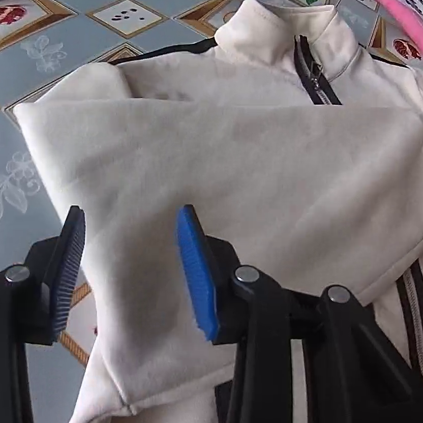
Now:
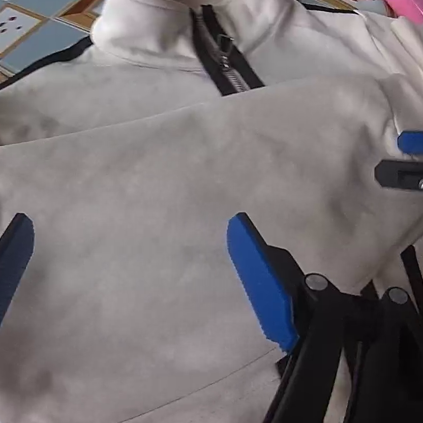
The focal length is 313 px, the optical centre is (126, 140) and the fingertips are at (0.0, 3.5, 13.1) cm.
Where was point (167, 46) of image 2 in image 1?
[276, 60]
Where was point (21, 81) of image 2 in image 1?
[157, 58]
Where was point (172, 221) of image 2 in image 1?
[283, 185]
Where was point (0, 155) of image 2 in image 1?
[148, 105]
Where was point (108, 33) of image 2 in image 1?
[234, 38]
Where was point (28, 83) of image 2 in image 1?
[165, 60]
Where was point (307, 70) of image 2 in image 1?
[371, 104]
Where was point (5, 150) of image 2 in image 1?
[152, 102]
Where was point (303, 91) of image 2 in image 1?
[372, 112]
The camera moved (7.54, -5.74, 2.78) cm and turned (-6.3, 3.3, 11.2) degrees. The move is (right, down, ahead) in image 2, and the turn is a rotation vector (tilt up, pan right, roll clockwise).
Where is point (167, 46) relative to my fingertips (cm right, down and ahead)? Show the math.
Match in image 1: (276, 60)
Lens distortion: too large to triangulate
Depth ≈ 23.8 cm
Right of the camera ≈ 3.2 cm
Down from the camera ≈ -7.4 cm
Offset = (right, down, depth) - fingertips = (3.2, -7.4, 23.8) - (0.0, 3.5, 13.1) = (3.2, -10.9, 10.7) cm
Is that point where the fingertips would close? no
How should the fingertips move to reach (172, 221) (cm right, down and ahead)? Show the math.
Match in image 1: (283, 185)
Lens distortion: large, but it has little effect on this depth
With the camera's turn undone = (283, 185) rotated by (6.3, -3.3, -11.2) degrees = (263, 121)
Disparity in y = 121 - 221 = -100 px
Pixels from centre = 121 - 140 = -19 px
Depth = (focal length * move down - pixels from centre * move ahead) / disparity = (313 * (-5.74) - (-19) * 2.78) / (-100) = (-1796.62 - (-52.82)) / (-100) = -1743.8 / (-100) = 17.4 cm
Right of the camera ≈ 2.6 cm
Down from the camera ≈ 4.7 cm
Offset = (right, down, depth) - fingertips = (2.6, 4.7, 17.4) - (0.0, 3.5, 13.1) = (2.6, 1.2, 4.3) cm
Is that point where the fingertips would close? no
